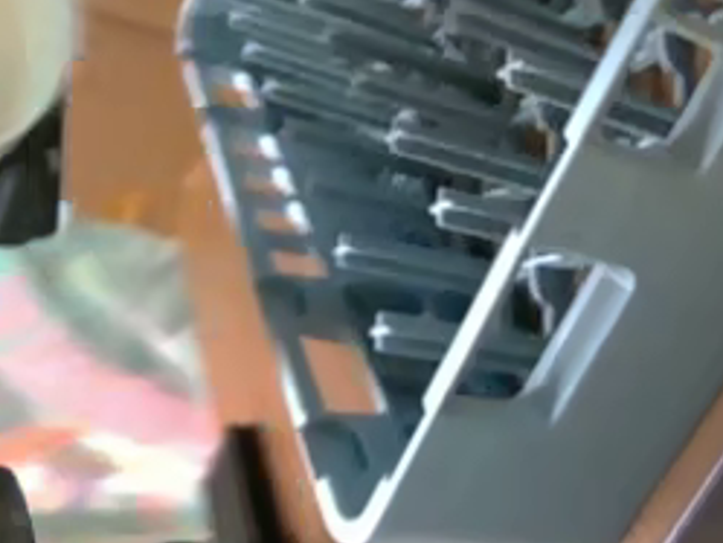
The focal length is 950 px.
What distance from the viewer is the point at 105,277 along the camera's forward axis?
1020 millimetres

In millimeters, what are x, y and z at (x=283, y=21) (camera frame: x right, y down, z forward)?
(-50, -166, 625)

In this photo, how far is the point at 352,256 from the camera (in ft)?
1.241

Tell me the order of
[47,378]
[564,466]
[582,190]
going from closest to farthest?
[582,190] → [564,466] → [47,378]

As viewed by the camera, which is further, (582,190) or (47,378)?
(47,378)

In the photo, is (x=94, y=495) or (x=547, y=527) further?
(x=94, y=495)

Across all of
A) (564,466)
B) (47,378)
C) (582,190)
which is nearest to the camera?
(582,190)

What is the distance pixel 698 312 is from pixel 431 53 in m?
0.258

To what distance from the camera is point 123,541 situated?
109.1 cm

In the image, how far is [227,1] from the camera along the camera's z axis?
66.2cm

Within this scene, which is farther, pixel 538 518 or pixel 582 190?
pixel 538 518

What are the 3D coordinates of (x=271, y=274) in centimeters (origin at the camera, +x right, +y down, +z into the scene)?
(-4.0, 0.1, 44.8)

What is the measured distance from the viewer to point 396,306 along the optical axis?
0.455m

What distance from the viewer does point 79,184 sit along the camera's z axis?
93.1 centimetres

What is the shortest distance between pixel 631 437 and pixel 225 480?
0.383 m

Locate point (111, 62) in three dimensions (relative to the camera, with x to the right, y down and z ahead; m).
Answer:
(-0.220, -0.188, 0.866)

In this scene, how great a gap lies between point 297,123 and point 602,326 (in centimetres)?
34.4

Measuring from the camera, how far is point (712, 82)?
0.250m

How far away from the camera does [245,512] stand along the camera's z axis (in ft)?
1.978

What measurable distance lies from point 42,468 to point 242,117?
24.35 inches

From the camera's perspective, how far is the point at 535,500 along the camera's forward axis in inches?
12.51

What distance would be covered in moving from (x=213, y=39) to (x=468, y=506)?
0.449 meters
